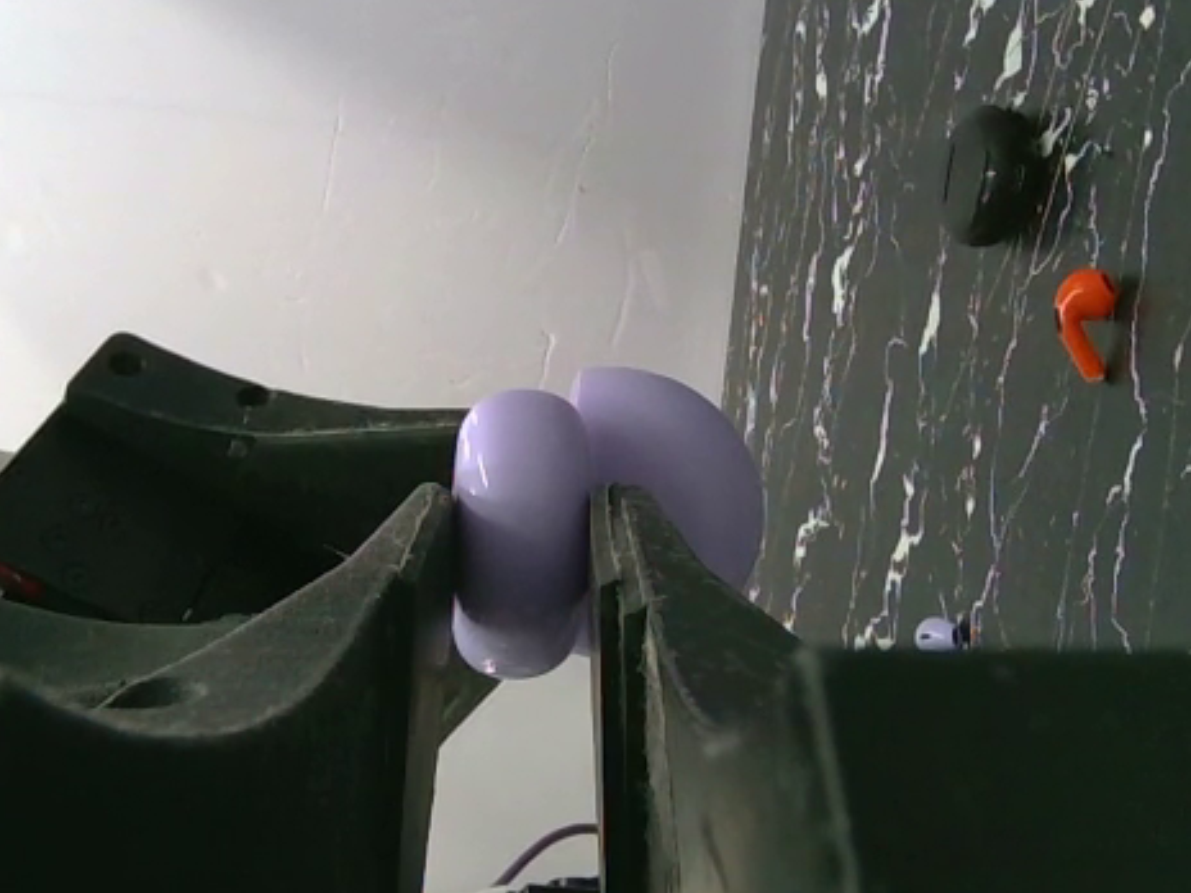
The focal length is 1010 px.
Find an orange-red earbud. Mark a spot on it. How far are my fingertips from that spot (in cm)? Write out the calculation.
Where the fingertips would meet: at (526, 500), depth ≈ 14.9 cm
Orange-red earbud: at (1084, 298), depth ≈ 28.9 cm
Forward = object depth - fingertip depth = 28.9 - 14.9 = 14.0 cm
Right of the fingertips ≈ 15.3 cm
Down from the fingertips ≈ -4.2 cm
Distance = √(forward² + right² + down²) = √(14.0² + 15.3² + (-4.2)²) = 21.2 cm
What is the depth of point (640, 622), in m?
0.092
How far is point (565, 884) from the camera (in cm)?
57.5
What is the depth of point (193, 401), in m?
0.232
